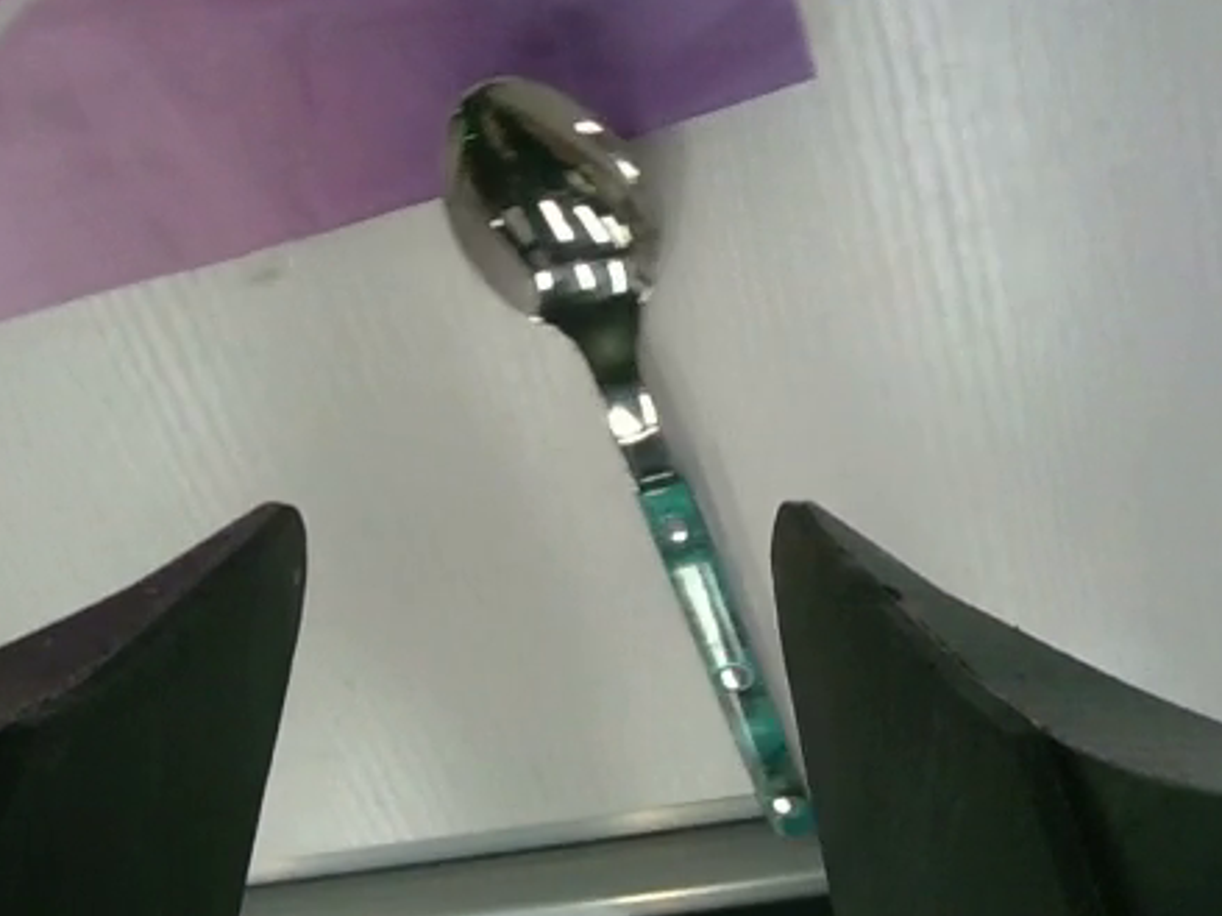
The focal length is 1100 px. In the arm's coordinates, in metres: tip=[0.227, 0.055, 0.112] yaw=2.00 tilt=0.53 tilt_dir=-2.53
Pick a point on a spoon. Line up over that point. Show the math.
Spoon: pixel (552, 221)
Going straight down, the gripper lands at: (581, 328)
Gap right in the image ≈ -0.006 m
Gap up in the image ≈ 0.024 m
Image right, in the arm's axes = (cos(yaw), sin(yaw)) = (cos(2.00), sin(2.00)) = (-0.416, 0.909)
Image up, in the arm's axes = (-sin(yaw), cos(yaw)) = (-0.909, -0.416)
Move = gap right × image right + gap up × image up = -0.006 × (-0.416, 0.909) + 0.024 × (-0.909, -0.416) = (-0.019, -0.015) m
New position = tip + move = (0.227, 0.055) + (-0.019, -0.015) = (0.208, 0.040) m
Length of the move = √((-0.019)² + (-0.015)²) = 0.024 m
Already lined up (within 0.02 m)? 0.024 ≥ 0.02, so no
